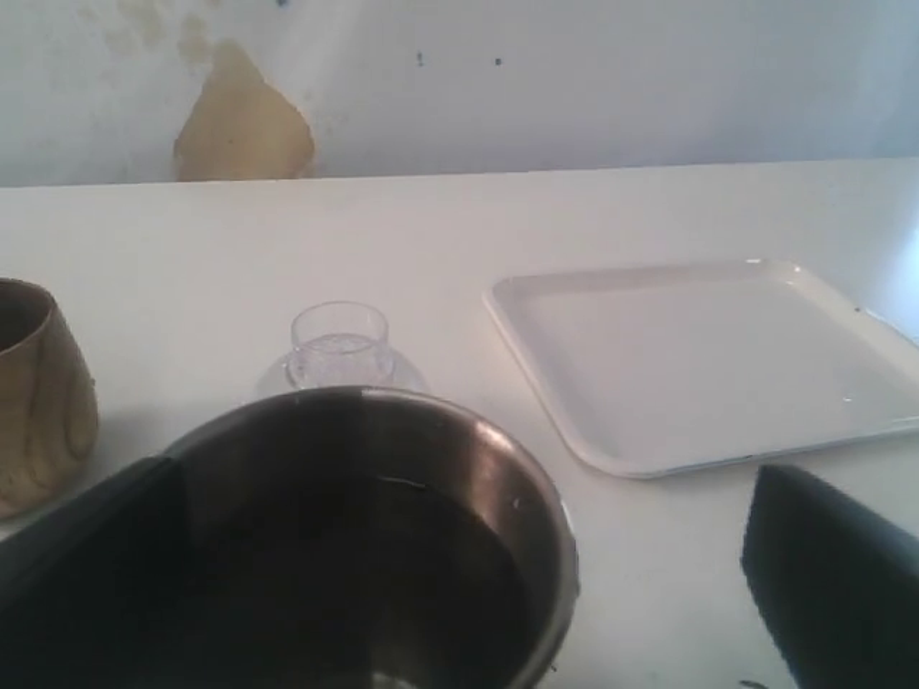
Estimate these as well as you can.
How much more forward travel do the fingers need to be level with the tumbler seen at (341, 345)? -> 16.6 centimeters
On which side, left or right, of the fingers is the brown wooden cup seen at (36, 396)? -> Left
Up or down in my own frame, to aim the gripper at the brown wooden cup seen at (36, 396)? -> Down
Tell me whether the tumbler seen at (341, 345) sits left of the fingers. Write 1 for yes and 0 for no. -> 1
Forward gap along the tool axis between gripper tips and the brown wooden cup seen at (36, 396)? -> 13.5 centimeters
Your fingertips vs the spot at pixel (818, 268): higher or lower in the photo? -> Lower
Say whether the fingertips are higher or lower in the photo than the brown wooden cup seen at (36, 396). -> Lower
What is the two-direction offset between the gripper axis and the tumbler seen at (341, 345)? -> 5.0 centimeters to the left, 4.2 centimeters down
